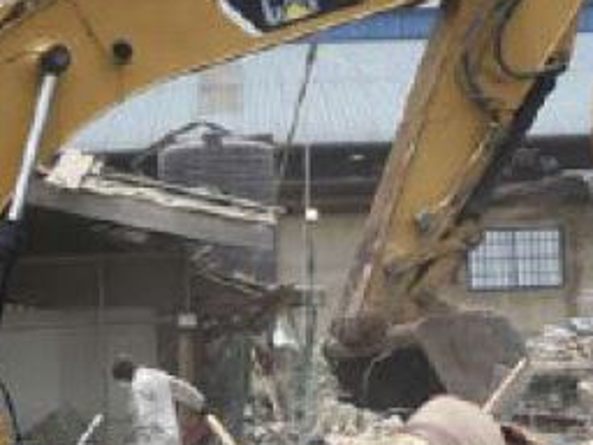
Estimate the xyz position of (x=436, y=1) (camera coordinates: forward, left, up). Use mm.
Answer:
(10596, -774, 1221)

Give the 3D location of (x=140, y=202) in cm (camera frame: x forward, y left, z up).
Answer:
(1182, 97, 12)

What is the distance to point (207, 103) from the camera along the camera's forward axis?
2558 cm

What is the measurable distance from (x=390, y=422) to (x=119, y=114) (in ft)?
48.6

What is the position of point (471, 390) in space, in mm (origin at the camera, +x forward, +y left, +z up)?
(11569, -1062, -1020)

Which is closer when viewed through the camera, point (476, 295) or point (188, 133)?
point (188, 133)

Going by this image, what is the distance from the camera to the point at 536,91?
35.9 ft

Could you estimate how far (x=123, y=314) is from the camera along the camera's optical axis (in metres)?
13.3

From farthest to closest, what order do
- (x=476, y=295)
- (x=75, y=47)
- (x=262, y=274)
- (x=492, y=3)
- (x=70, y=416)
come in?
(x=476, y=295) → (x=262, y=274) → (x=70, y=416) → (x=492, y=3) → (x=75, y=47)

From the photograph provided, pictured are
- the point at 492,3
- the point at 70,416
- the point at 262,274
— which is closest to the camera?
the point at 492,3

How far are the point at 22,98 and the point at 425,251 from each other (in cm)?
320

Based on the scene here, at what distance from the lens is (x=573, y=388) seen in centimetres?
1359

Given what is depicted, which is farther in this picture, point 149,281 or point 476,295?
point 476,295

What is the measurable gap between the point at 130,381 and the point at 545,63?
298cm

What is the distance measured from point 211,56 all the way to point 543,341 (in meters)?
6.45

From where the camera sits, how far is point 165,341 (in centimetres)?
1341

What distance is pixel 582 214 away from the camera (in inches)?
874

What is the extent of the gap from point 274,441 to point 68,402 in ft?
6.73

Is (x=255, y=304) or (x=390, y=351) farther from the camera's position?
(x=255, y=304)

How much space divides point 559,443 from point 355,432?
4.58 feet

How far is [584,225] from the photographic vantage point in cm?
2220

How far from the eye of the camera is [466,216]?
11.1 m

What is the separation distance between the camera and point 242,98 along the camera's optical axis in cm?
2573
